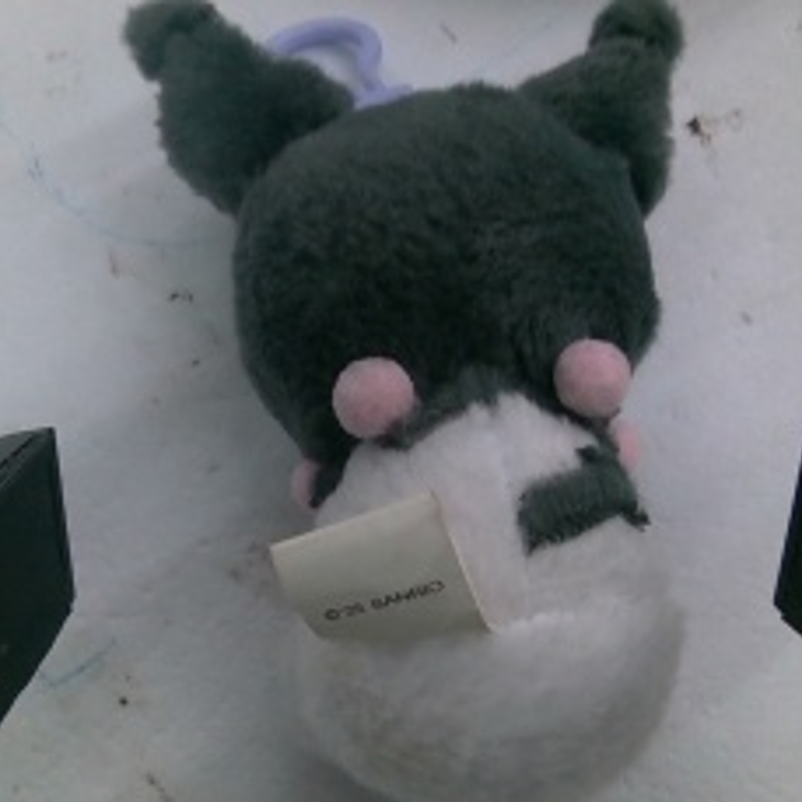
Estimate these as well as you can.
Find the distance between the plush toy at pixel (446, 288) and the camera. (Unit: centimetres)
Approx. 9.6 centimetres

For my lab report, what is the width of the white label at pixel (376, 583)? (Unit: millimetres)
Approx. 17 millimetres

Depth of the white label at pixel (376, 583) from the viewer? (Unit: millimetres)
Approx. 77 millimetres

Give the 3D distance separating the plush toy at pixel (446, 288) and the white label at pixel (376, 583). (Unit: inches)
Approx. 1.6 inches

